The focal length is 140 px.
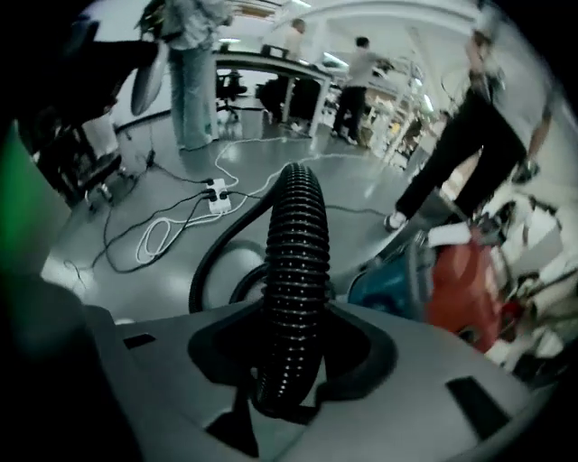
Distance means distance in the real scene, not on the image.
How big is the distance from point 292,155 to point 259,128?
0.435 meters

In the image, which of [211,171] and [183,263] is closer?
[183,263]

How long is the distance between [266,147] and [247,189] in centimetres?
61.7

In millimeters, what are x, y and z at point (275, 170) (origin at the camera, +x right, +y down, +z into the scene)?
(-118, -415, 872)

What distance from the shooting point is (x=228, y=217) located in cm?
58.3

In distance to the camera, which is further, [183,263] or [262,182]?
[262,182]

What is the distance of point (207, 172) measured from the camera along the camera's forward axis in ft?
2.415

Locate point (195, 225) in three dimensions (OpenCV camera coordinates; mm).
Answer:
(-423, -31, 523)

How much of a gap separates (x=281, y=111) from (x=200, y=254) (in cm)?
245.4

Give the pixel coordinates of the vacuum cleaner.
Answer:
(452,280)

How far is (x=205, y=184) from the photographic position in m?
0.667

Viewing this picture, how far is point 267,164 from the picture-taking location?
0.905 metres

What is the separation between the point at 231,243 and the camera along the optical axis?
0.522 metres

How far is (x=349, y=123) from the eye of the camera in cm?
168.7

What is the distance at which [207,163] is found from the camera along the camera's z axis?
2.592 ft

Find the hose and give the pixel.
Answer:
(294, 271)

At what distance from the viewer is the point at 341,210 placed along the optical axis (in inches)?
30.94

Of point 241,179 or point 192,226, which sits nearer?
point 192,226

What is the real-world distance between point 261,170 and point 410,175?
3.112 meters
